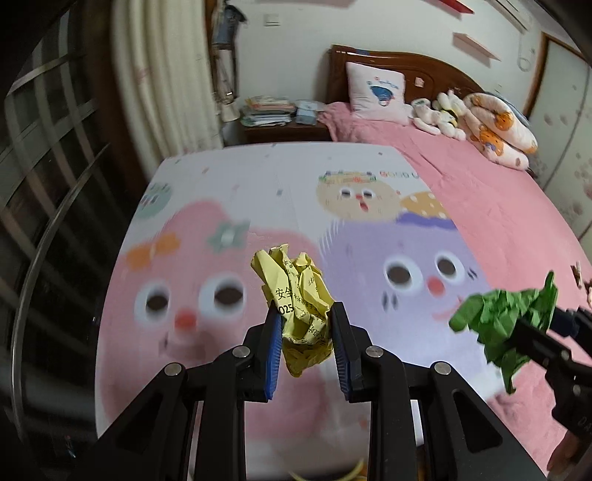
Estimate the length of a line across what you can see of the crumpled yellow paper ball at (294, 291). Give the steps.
True size ≈ 7.3 cm
Opposite edges: (278, 245), (320, 362)
Apparent size = √((320 − 278)² + (362 − 245)²) = 124 px
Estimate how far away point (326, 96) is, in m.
1.219
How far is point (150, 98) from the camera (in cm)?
42.4
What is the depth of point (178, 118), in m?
0.583
